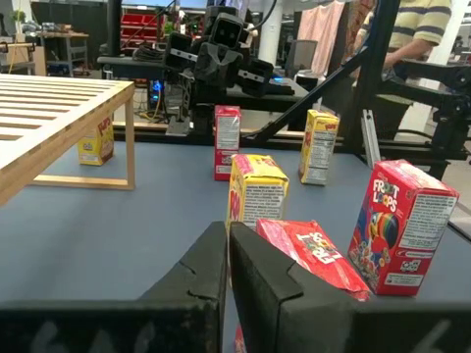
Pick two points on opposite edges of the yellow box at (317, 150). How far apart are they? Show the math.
True span ≈ 12.5 cm
Edges: (312, 183), (324, 112)
Span in the image = sqrt((324 - 312)^2 + (183 - 112)^2) = 72 px
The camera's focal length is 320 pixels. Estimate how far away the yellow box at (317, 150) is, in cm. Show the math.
Distance from the camera = focal length * true span / span in the image = 320 * 12.5 / 72 = 55.6 cm
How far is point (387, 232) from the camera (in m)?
0.315
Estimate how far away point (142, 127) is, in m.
0.807
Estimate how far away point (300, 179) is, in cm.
59.0
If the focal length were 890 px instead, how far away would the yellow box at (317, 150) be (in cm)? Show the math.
Distance from the camera = focal length * true span / span in the image = 890 * 12.5 / 72 = 154.5 cm
